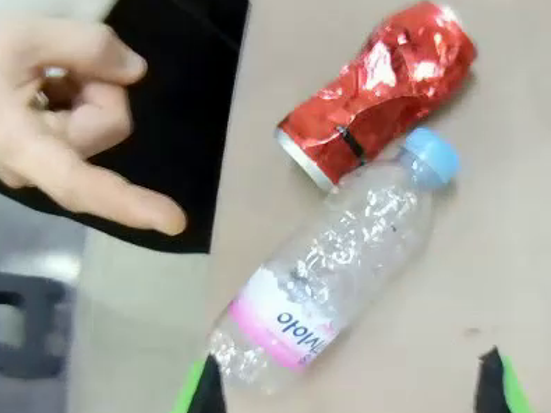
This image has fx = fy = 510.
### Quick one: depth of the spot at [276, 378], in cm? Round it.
roughly 26 cm

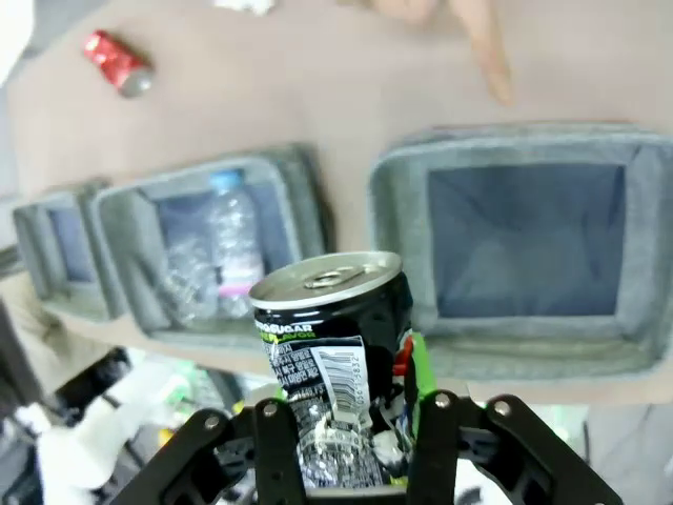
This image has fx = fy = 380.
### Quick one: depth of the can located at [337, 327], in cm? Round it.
roughly 11 cm

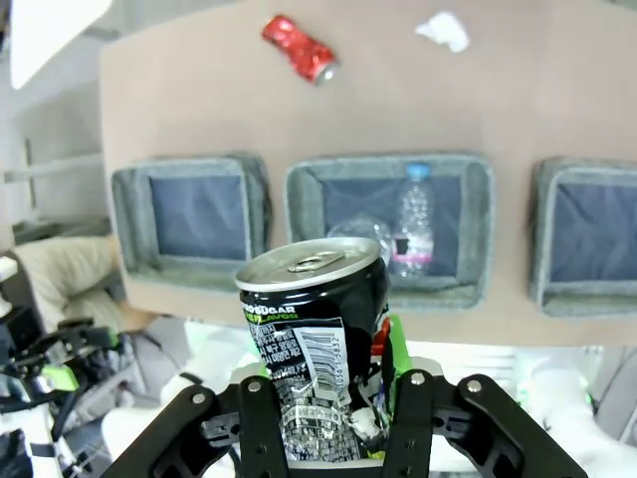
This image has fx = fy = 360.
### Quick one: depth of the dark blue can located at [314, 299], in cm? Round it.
roughly 10 cm

